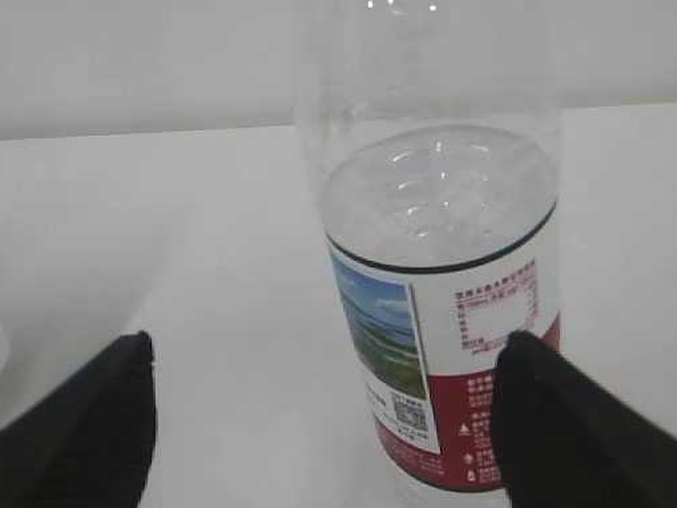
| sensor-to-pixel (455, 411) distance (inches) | 6.9 |
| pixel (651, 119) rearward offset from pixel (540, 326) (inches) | 8.8 |
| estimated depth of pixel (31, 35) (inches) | 19.1 |
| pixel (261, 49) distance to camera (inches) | 17.8 |
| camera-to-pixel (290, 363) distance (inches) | 11.8 |
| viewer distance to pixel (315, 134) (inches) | 18.1 |
